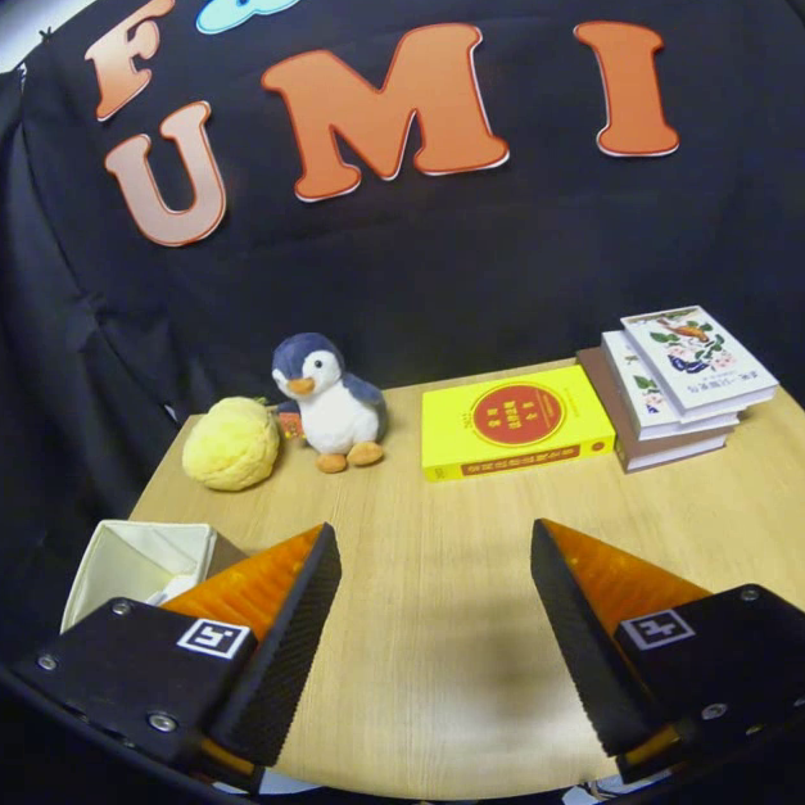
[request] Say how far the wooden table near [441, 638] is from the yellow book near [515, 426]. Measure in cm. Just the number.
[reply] 32.6
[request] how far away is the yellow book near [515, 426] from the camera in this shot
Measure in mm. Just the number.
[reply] 554
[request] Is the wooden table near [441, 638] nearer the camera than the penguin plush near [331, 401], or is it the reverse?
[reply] wooden table
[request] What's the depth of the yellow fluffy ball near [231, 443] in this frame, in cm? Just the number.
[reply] 55.9
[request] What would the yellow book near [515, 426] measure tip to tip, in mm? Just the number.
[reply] 258
